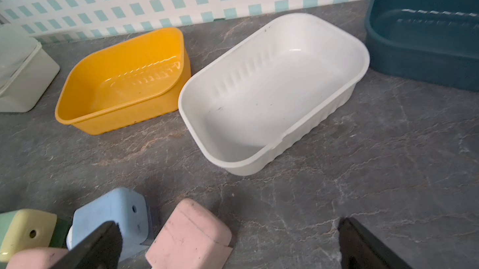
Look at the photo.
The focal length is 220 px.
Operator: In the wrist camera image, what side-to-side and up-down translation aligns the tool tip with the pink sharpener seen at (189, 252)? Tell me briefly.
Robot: 3.6 centimeters to the left and 10.9 centimeters down.
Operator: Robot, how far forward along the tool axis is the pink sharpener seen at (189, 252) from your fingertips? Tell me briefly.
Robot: Something like 6.5 centimeters.
